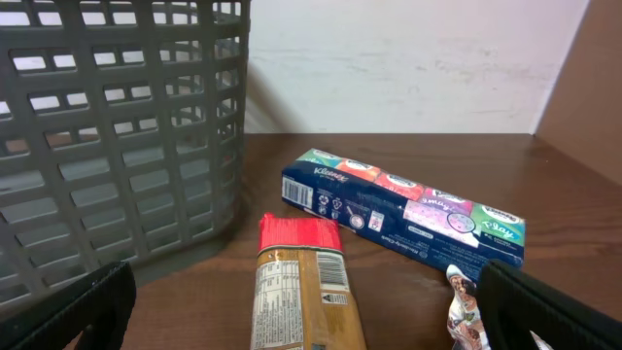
1. i need the depth for the spot at (607, 255)
In centimeters, please. Roughly is fine.
36 cm.
2. how far away is the spot at (398, 43) from the camera in this shot
In centimeters, please. Roughly is fine.
56 cm.
3. I'm checking: the spot at (379, 182) further than 89 cm from the camera? (Y/N)
N.
4. what is distance of the spot at (424, 135) to the camera
In centimeters, please. Roughly is fine.
64 cm.
